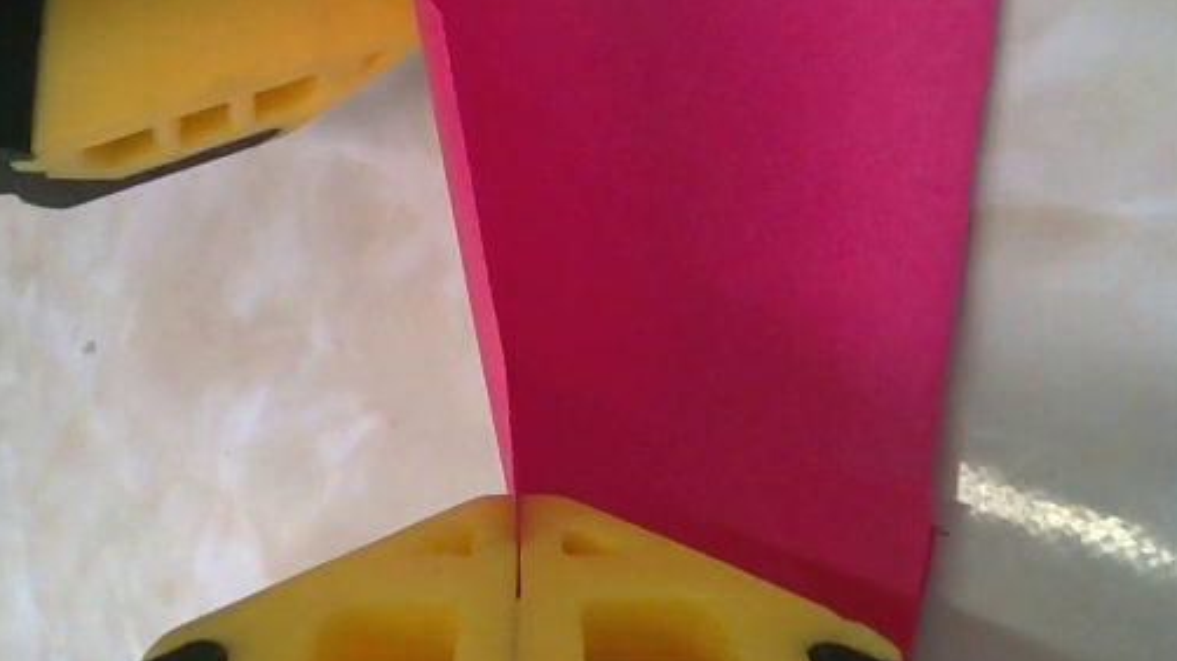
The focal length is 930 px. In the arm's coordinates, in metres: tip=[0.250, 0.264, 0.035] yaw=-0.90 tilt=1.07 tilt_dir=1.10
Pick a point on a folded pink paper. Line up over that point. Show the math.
Folded pink paper: at (730, 141)
Where the gripper would land: (660, 563)
Gap right in the picture ≈ 0.018 m
Gap up in the picture ≈ 0.051 m
Picture right, in the arm's axes = (cos(yaw), sin(yaw)) = (cos(-0.90), sin(-0.90)) = (0.622, -0.783)
Picture up, in the arm's axes = (-sin(yaw), cos(yaw)) = (0.783, 0.622)
Move = gap right * picture right + gap up * picture up = 0.018 * (0.622, -0.783) + 0.051 * (0.783, 0.622) = (0.051, 0.018) m
New position = tip + move = (0.250, 0.264) + (0.051, 0.018) = (0.301, 0.282) m
Length of the move = sqrt(0.051^2 + 0.018^2) = 0.054 m
Lined up before moving (within 0.02 m)? 0.054 >= 0.02, so no
